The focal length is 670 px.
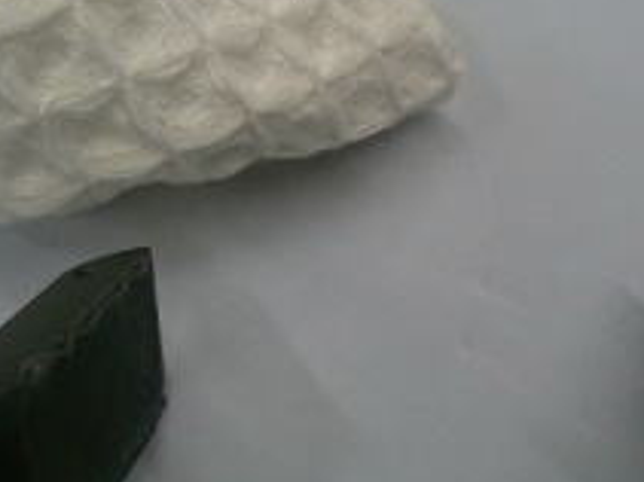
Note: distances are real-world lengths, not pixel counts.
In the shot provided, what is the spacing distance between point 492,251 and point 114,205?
0.066 metres

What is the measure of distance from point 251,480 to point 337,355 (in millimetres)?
22

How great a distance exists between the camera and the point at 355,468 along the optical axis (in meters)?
0.095

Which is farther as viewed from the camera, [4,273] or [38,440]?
[4,273]

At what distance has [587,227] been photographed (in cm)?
11.2

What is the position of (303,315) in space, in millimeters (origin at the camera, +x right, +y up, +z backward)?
(-3, -12, -108)

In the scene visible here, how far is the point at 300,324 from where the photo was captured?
10.7cm

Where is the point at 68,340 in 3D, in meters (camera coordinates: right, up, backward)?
(-0.025, -0.010, -0.069)

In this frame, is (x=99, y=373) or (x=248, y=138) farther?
(x=248, y=138)

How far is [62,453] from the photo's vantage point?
0.067 m

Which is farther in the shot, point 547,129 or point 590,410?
point 547,129

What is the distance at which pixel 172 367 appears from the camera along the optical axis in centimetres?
10.5

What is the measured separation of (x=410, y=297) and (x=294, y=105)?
3.6 centimetres

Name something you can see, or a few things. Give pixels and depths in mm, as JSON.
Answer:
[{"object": "cloth", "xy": [102, 38], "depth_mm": 90}]

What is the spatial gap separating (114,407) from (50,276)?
44mm

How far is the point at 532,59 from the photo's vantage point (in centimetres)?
13.1

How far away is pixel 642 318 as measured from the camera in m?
0.103

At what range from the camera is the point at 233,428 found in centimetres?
9.9
